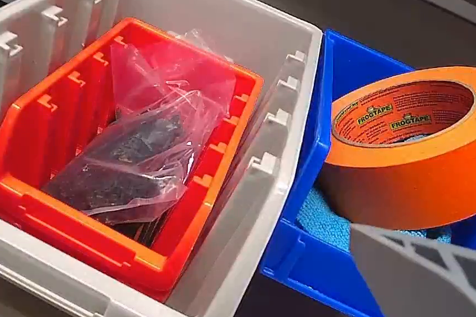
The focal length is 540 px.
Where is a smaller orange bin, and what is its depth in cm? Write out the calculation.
Location: (45, 129)
Edges: (19, 98), (219, 192)
Span in pixels = sqrt((219 - 19)**2 + (192 - 98)**2) = 221 px
Real span ~ 10.0 cm
Depth = focal length * real span / span in pixels = 540 * 10.0 / 221 = 24.4 cm
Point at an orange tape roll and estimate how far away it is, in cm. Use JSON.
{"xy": [428, 144], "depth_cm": 24.1}
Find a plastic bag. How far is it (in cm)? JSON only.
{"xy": [172, 91], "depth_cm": 34.5}
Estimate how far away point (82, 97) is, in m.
0.30
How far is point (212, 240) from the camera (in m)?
0.24
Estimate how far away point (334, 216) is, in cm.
26.6
